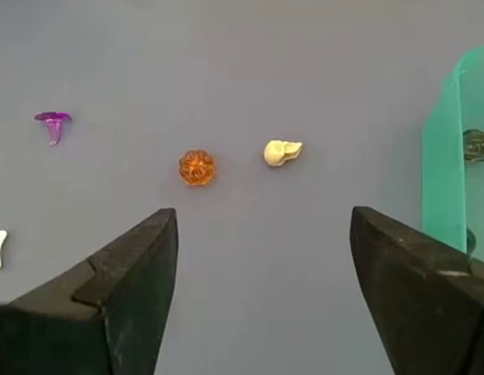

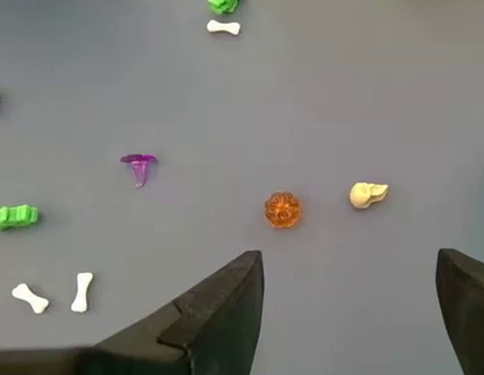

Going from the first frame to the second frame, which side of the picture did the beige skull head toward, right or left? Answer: right
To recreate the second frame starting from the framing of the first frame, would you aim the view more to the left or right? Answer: left
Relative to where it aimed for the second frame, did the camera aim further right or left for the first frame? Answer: right
